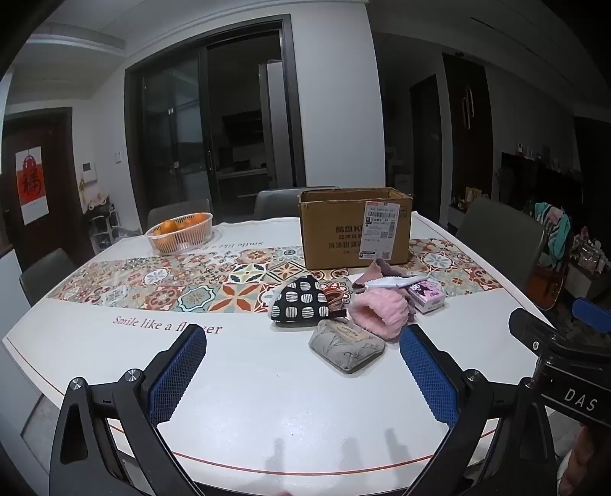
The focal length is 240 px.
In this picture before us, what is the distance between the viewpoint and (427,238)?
0.623 metres

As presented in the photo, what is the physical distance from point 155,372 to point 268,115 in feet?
6.527

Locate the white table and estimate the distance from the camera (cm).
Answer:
[267,401], 23.5 cm

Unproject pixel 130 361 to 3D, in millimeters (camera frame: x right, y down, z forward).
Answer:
(-278, 165, 278)

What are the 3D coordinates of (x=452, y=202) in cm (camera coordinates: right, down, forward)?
(174.5, -66.8, 228.5)

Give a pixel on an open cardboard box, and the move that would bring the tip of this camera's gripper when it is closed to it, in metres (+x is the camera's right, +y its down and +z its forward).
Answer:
(355, 227), offset (0.106, -0.099, 0.329)

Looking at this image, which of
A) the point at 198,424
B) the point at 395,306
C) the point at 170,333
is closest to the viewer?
the point at 198,424

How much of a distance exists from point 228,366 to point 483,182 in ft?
10.348

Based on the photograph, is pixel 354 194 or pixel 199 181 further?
pixel 199 181

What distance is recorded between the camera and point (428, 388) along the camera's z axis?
0.074m

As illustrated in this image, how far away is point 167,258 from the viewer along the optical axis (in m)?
0.658

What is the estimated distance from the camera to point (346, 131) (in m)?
1.448

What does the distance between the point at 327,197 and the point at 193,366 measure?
53.6cm

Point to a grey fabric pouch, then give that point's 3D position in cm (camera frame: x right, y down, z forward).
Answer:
(346, 349), at (5.1, 10.5, 25.8)

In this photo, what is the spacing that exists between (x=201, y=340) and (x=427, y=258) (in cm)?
54.3

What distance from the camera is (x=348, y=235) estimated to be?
0.468m

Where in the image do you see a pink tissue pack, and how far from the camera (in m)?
[426,296], 0.339 m

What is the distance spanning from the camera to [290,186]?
1.745 metres

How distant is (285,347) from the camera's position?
12.39 inches

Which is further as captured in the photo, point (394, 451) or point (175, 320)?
point (175, 320)

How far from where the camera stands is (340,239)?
0.473m
